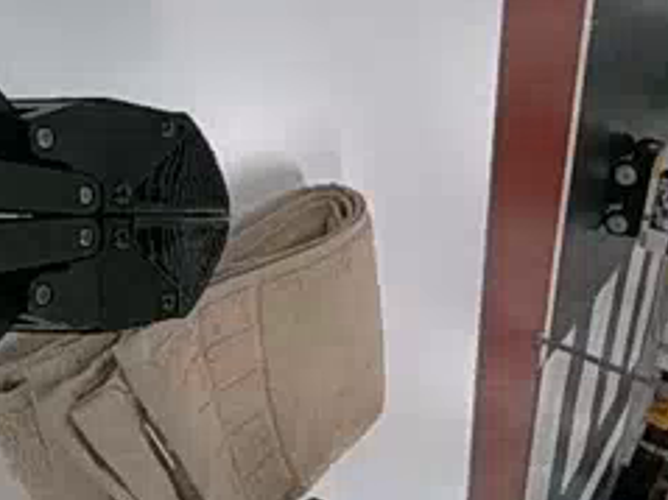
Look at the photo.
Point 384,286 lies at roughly 48.1 centimeters from the camera.
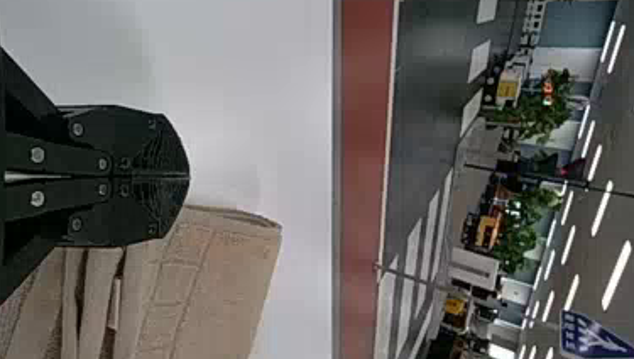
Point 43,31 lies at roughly 18.8 centimeters from the camera.
